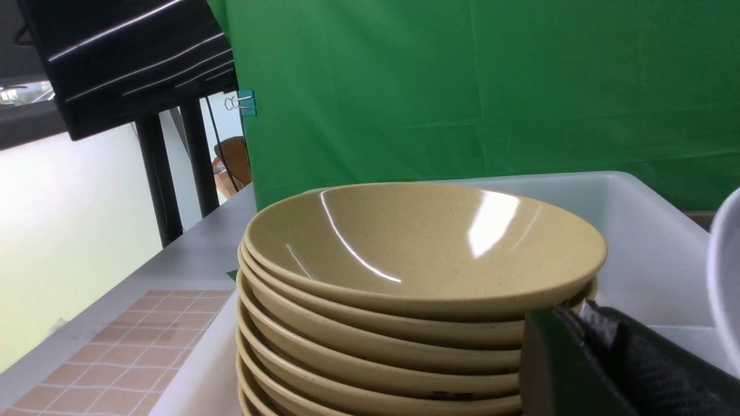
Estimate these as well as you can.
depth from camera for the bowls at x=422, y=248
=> 41.3 cm
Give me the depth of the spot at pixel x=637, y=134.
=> 65.5 cm
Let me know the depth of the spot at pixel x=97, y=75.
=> 73.7 cm
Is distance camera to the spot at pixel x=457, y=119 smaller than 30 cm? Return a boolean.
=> False
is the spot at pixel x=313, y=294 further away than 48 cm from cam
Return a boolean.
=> False
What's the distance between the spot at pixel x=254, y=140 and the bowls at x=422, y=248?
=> 41.2 cm
